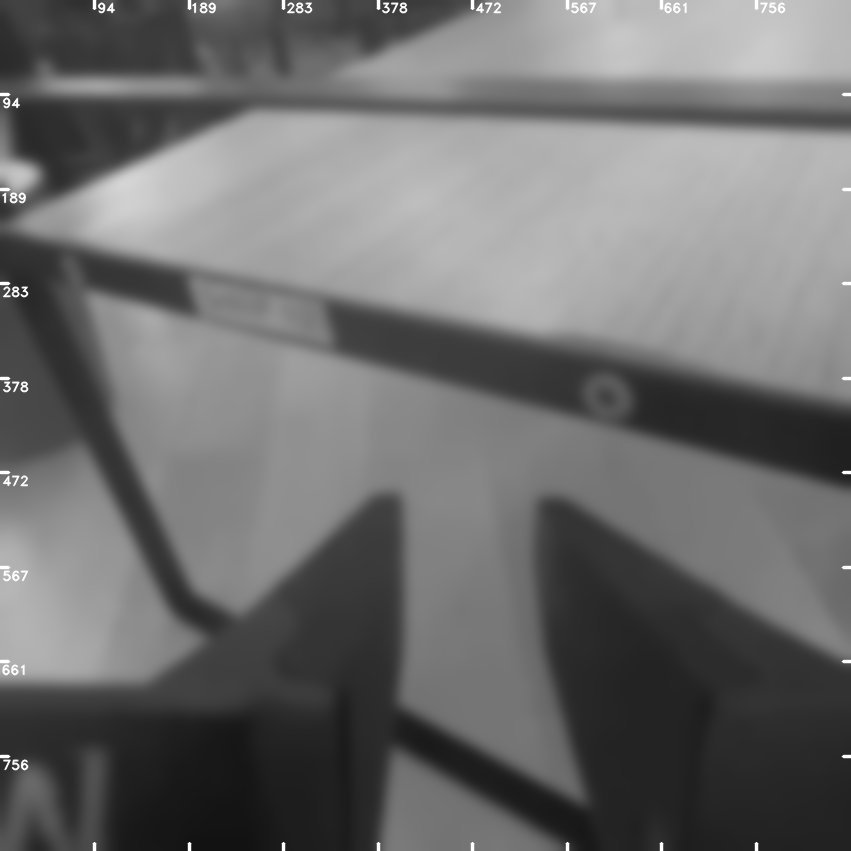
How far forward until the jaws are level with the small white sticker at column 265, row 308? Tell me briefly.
Estimated 0.051 metres.

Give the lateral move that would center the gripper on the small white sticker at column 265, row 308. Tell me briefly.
Probably 0.035 metres left.

